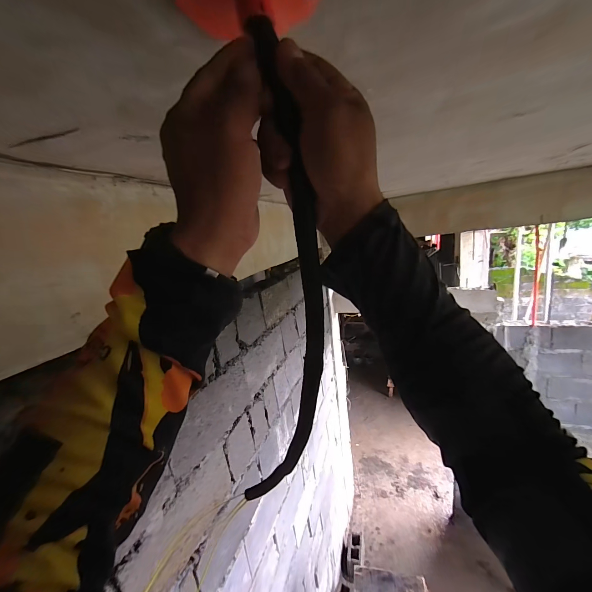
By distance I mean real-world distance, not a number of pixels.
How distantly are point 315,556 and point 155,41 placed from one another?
2236mm

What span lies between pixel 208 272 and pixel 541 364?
2489 millimetres

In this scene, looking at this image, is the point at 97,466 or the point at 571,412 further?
the point at 571,412

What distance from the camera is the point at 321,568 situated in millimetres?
1734

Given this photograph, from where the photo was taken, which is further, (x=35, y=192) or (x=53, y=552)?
(x=35, y=192)

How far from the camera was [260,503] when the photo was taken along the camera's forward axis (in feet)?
3.595

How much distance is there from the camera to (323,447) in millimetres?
1928

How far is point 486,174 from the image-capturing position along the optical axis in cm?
134.8

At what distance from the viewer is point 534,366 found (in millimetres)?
1960

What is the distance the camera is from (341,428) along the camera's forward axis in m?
2.397

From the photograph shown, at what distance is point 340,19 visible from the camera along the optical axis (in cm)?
23.2

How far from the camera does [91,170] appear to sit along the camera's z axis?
54.4 centimetres

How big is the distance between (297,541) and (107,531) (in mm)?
1681

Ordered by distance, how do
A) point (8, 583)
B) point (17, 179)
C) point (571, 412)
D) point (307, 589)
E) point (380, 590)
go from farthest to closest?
point (571, 412)
point (307, 589)
point (380, 590)
point (17, 179)
point (8, 583)

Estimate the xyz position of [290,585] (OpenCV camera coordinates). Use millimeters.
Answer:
(-26, 1346, 1287)

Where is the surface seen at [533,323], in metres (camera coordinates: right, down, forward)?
(1.577, 0.186, 1.894)

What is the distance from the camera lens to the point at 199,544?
2.574 feet

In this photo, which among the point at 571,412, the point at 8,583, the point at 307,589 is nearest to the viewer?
the point at 8,583

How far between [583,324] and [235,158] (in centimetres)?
251.4

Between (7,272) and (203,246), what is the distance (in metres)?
0.547

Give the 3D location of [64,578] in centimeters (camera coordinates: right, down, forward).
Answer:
(-11.9, 14.6, 14.1)

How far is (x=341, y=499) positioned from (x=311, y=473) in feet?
3.208

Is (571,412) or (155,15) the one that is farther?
(571,412)
